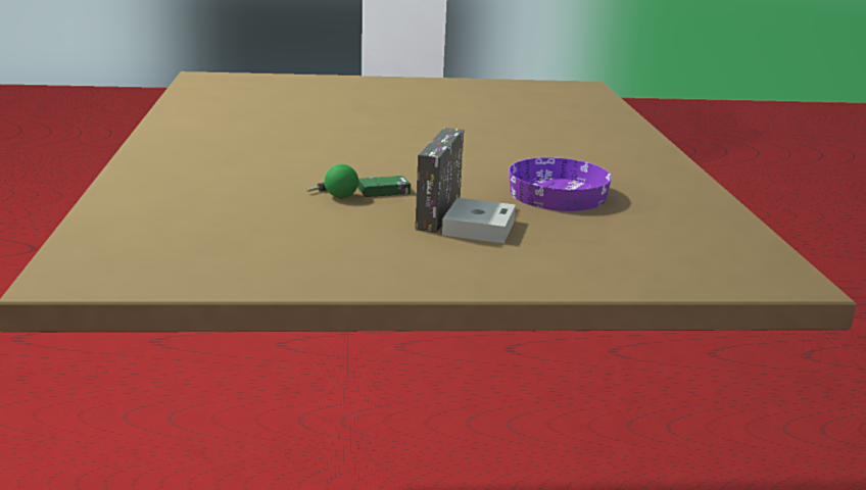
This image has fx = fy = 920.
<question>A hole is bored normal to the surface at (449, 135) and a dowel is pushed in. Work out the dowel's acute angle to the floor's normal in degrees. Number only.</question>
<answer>1</answer>
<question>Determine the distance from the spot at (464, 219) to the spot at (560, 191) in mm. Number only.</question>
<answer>143</answer>
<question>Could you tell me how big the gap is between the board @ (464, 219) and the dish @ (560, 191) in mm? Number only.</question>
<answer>52</answer>
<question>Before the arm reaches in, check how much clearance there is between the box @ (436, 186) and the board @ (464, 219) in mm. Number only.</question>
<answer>6</answer>
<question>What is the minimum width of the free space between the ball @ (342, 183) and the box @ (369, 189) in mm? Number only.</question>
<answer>7</answer>
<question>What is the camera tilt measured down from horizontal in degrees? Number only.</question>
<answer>23</answer>
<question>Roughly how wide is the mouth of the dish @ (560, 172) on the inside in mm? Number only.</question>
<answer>120</answer>
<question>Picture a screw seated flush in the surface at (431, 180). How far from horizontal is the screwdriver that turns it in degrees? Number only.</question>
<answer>0</answer>
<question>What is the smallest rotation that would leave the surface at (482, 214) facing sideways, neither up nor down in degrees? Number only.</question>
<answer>84</answer>
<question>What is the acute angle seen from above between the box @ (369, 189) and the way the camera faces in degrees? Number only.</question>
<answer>70</answer>
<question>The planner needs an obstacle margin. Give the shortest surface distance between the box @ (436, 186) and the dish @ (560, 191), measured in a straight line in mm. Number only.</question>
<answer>62</answer>
